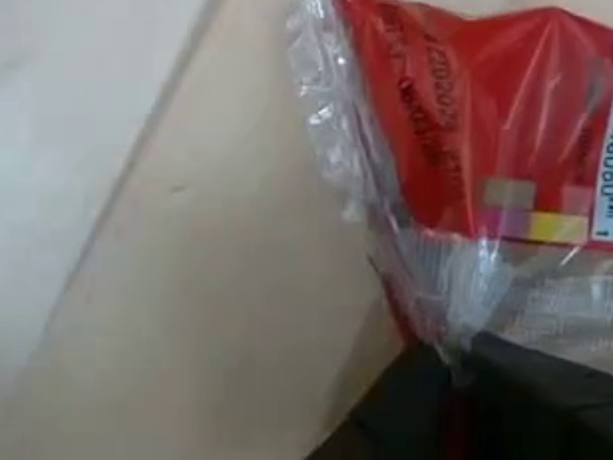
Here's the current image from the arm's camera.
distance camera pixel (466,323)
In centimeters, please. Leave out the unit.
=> 9.4
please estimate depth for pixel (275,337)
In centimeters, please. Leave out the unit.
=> 9.7
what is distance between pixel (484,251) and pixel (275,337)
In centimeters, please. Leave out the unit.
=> 3.4
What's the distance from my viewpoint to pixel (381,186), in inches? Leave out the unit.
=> 3.8
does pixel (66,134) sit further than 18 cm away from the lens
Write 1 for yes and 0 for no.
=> 0
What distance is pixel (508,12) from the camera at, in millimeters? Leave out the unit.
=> 96
